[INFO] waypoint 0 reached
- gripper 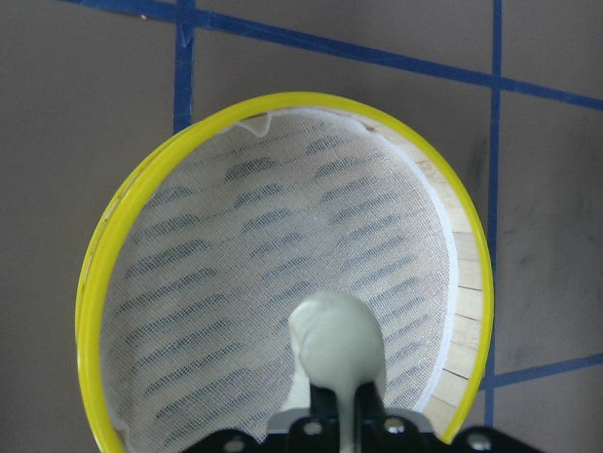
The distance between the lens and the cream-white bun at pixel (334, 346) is fifteen centimetres.
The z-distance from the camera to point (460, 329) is twenty-eight centimetres.
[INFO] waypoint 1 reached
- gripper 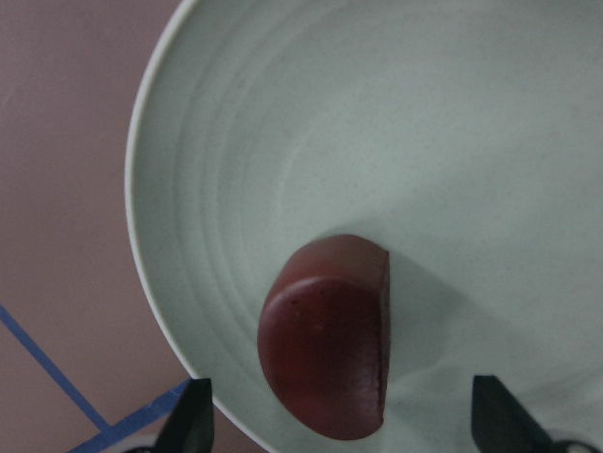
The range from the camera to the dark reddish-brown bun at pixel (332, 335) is thirteen centimetres.
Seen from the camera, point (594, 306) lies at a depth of fourteen centimetres.
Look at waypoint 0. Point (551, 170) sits thirty-nine centimetres from the camera.
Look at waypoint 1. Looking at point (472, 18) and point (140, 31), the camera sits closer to point (472, 18).
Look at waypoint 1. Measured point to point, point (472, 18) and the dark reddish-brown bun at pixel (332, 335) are ten centimetres apart.
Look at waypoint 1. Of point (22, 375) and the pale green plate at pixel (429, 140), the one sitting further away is point (22, 375).
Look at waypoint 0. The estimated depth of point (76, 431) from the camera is twenty-three centimetres.
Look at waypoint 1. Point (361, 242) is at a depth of fifteen centimetres.
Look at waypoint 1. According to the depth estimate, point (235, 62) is fourteen centimetres from the camera.
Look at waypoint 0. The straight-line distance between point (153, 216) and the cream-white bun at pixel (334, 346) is twelve centimetres.
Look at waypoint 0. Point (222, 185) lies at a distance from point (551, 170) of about thirty centimetres.
